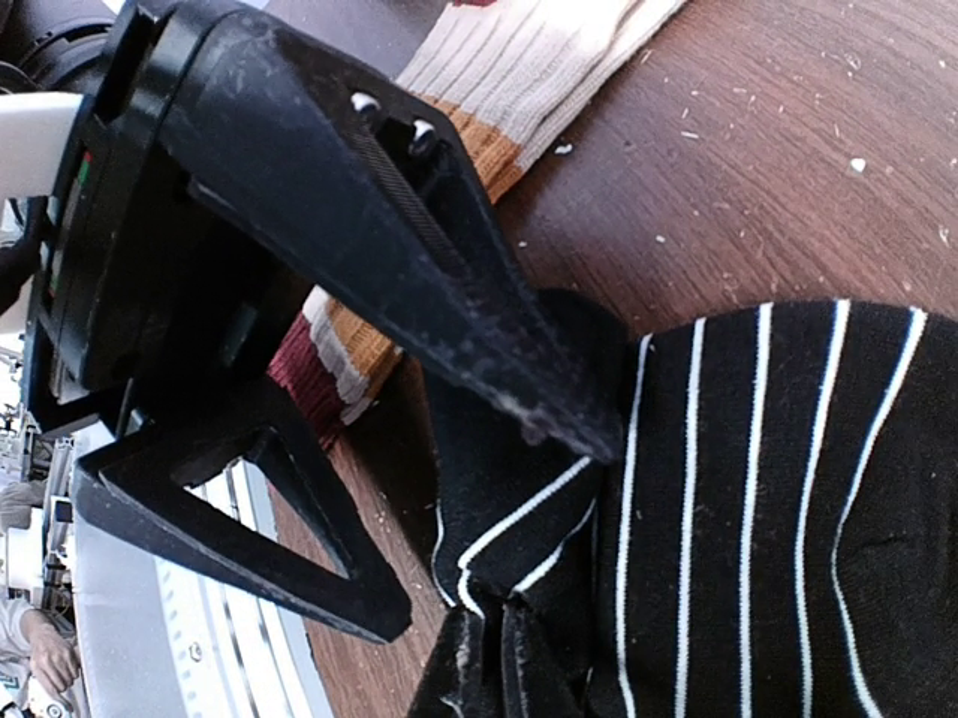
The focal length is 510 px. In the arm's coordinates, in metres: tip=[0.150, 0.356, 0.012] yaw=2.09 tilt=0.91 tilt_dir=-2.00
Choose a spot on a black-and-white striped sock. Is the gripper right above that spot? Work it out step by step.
Black-and-white striped sock: at (779, 495)
Spot straight below the gripper: (522, 618)
Gap right in the picture: about 0.055 m
Gap up in the picture: about 0.024 m
Picture right, in the arm's axes = (cos(yaw), sin(yaw)) = (cos(2.09), sin(2.09)) = (-0.496, 0.868)
Picture up, in the arm's axes = (-sin(yaw), cos(yaw)) = (-0.868, -0.496)
Move = gap right * picture right + gap up * picture up = 0.055 * (-0.496, 0.868) + 0.024 * (-0.868, -0.496) = (-0.048, 0.036) m
Goal = tip + move = (0.150, 0.356) + (-0.048, 0.036) = (0.102, 0.392) m
Distance to move = sqrt((-0.048)^2 + 0.036^2) = 0.060 m
Lined up (within 0.02 m)? 0.060 >= 0.02, so no
